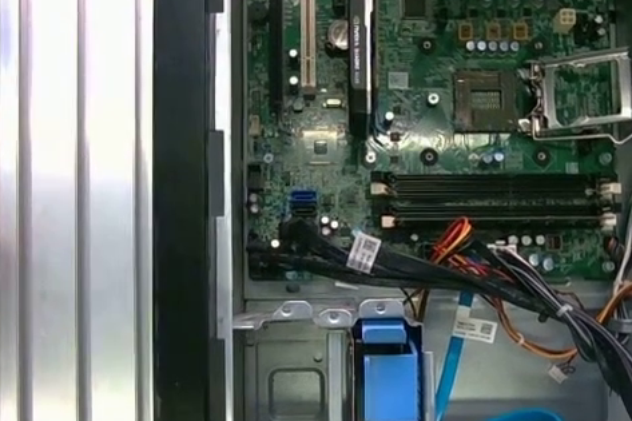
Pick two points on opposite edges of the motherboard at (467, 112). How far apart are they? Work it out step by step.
Actual size: about 24.3 cm
Edges: (246, 111), (628, 114)
Size in pixels = sqrt((628 - 246)^2 + (114 - 111)^2) = 382 px
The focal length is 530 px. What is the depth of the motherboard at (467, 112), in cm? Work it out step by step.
Distance = focal length * actual size / size in pixels = 530 * 24.3 / 382 = 33.7 cm
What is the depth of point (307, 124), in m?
0.349
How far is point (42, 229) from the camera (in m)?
0.361
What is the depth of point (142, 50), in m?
0.367
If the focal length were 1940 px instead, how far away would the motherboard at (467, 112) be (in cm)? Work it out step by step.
Distance = focal length * actual size / size in pixels = 1940 * 24.3 / 382 = 123.4 cm
